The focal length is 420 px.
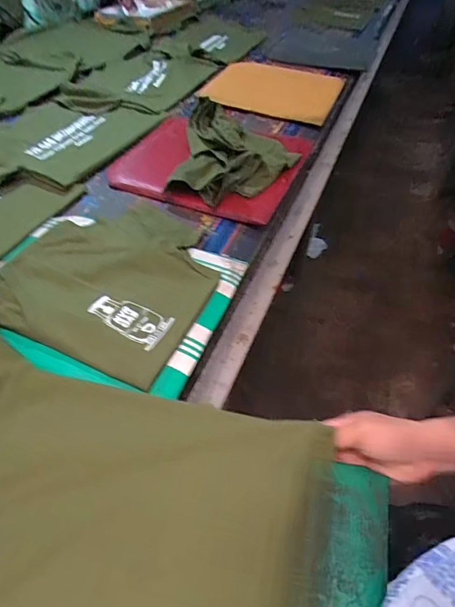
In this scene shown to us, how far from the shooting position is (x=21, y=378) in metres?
0.568

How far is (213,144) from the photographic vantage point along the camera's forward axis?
970 mm

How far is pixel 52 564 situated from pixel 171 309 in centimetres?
37.5

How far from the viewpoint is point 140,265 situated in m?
0.729

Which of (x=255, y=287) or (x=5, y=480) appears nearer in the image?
(x=5, y=480)

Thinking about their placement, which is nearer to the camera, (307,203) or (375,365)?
(307,203)

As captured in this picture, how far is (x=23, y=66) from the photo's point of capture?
5.256 feet

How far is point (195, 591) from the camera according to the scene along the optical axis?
1.339 feet

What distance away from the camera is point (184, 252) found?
0.764 m

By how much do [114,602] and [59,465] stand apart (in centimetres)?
16.0

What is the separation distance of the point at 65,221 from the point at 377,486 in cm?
71.3

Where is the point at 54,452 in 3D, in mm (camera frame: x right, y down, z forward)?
(-205, 177, 505)

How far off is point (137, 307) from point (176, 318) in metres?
0.065

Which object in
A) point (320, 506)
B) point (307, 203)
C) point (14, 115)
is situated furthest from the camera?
point (14, 115)

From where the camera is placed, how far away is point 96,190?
96.9 cm

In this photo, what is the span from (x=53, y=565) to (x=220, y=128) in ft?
3.153

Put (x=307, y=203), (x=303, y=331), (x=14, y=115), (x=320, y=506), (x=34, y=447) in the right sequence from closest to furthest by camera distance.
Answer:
(x=320, y=506) < (x=34, y=447) < (x=307, y=203) < (x=14, y=115) < (x=303, y=331)

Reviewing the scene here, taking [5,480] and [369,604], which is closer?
[369,604]

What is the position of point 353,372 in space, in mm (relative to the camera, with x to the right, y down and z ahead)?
(537, 292, 1807)

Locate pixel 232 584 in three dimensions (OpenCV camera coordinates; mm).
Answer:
(4, 271, 410)

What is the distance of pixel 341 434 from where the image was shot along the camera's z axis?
0.481m

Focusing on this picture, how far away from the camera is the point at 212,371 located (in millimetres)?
643

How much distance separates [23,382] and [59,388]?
0.170ft
